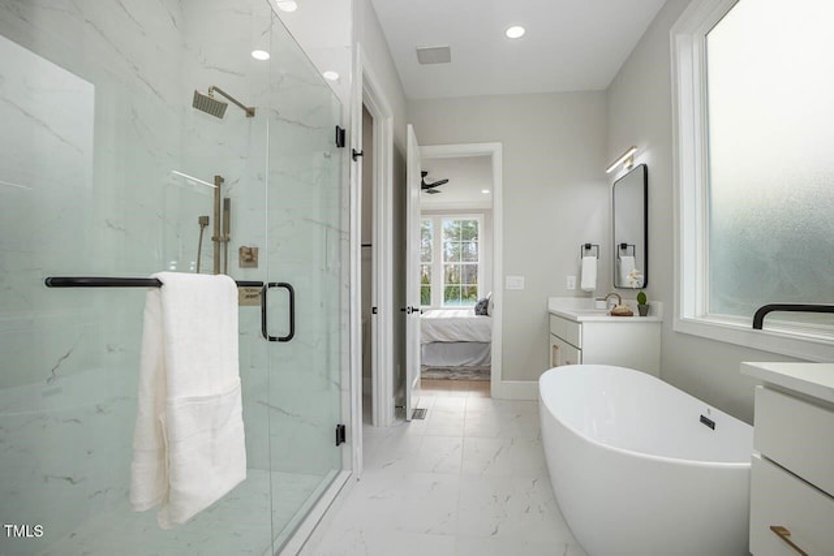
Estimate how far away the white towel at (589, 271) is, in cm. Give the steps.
Opposite edges: (590, 256), (588, 292)
Actual span ≈ 30.6 cm
Span in the image = √((590 − 588)² + (292 − 256)²) = 36 px
Focal length ≈ 380 px
Depth = focal length × actual span ÷ span in the image = 380 × 30.6 ÷ 36 = 323.0 cm
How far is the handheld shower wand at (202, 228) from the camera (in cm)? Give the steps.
Opposite edges: (204, 215), (200, 273)
Actual span ≈ 21.9 cm
Span in the image = √((204 − 200)² + (273 − 215)²) = 58 px
Depth = focal length × actual span ÷ span in the image = 380 × 21.9 ÷ 58 = 143.5 cm
